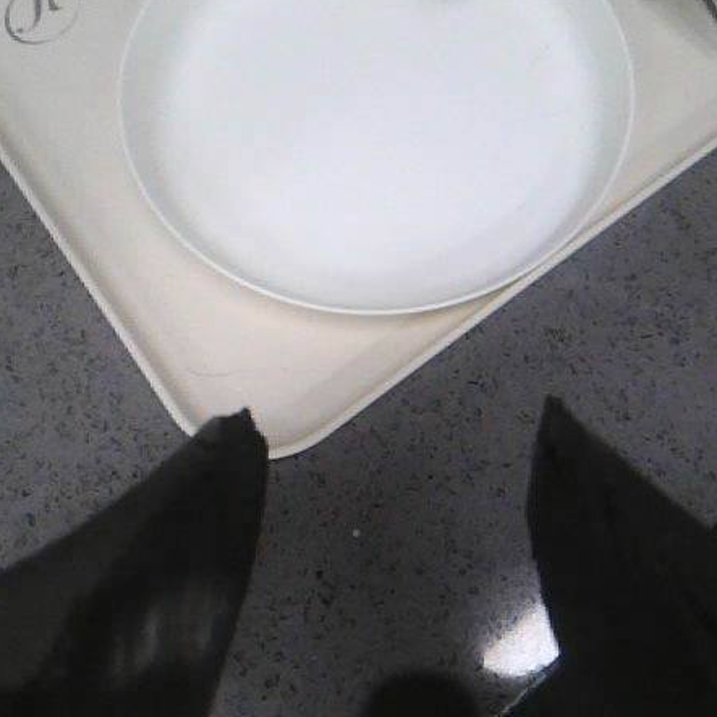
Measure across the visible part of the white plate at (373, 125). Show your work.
Actual span ≈ 18.3 cm
Edge pixels: (123, 127), (628, 127)
Span in the image = 628 − 123 = 505 px
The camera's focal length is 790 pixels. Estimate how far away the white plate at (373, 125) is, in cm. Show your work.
Distance from the camera = focal length × actual span / span in the image = 790 × 18.3 / 505 = 28.6 cm
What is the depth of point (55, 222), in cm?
28.4
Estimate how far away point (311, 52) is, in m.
0.32
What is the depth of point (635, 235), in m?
0.29
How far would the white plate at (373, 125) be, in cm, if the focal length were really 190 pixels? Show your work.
Distance from the camera = focal length × actual span / span in the image = 190 × 18.3 / 505 = 6.9 cm
